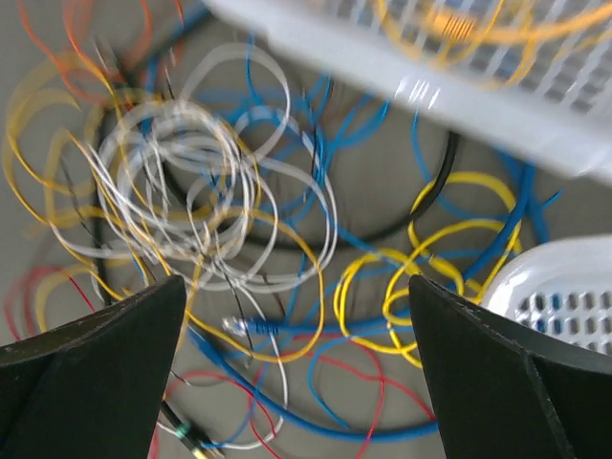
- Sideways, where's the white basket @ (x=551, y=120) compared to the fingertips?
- Right by 0.094 m.
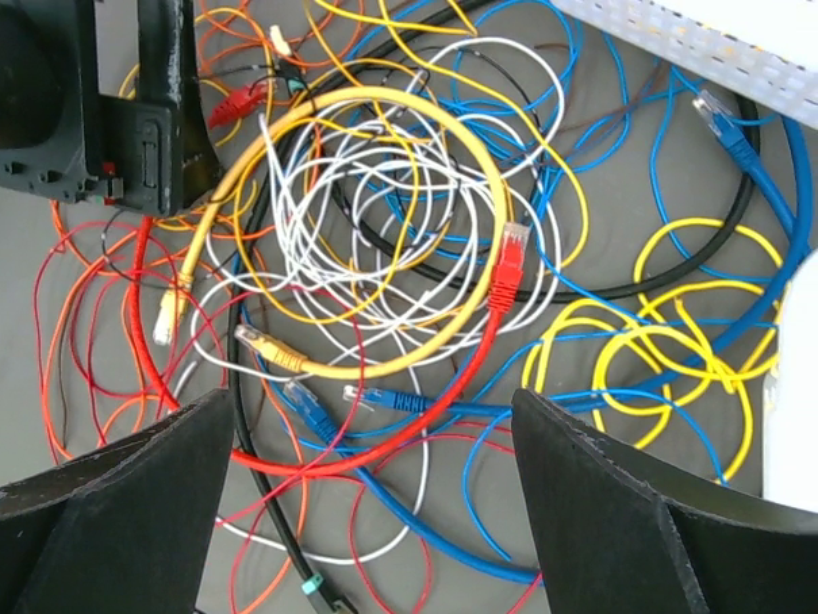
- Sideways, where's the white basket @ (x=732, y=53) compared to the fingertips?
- Right by 0.143 m.
